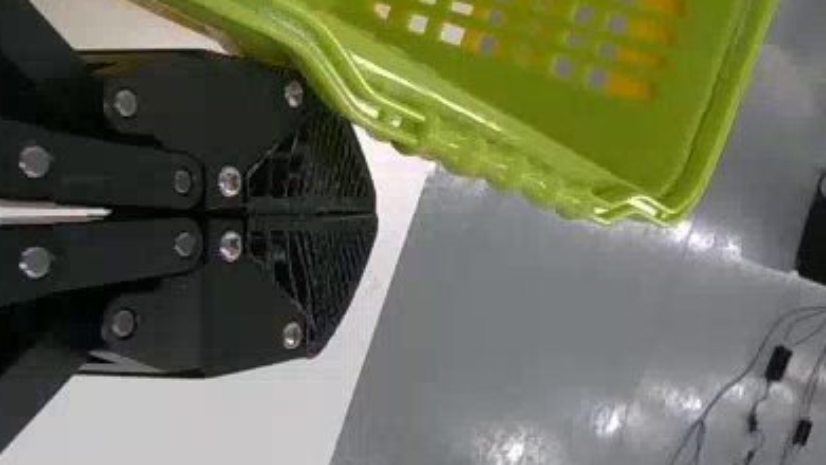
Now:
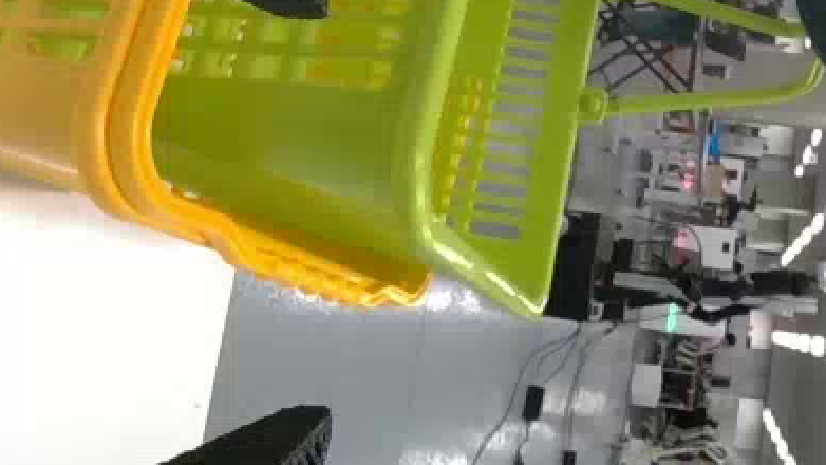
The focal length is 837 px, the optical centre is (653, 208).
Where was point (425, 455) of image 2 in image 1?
[662, 389]
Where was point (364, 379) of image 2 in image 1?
[615, 302]
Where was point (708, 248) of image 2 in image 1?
out of view
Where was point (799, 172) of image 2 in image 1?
out of view
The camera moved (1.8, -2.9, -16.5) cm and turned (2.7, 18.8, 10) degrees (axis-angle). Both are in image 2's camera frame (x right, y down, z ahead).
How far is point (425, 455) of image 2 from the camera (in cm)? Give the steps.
In image 1: (662, 389)
Lens distortion: small
With the camera's turn undone = (662, 389) rotated by (-2.7, -18.8, -10) degrees = (416, 461)
Shift in x = 416 - 425 = -9 px, too small to triangulate
Estimated depth ~ 319.3 cm
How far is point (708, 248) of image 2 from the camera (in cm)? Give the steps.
In image 1: out of view, so can't triangulate
Estimated depth ~ 782.7 cm
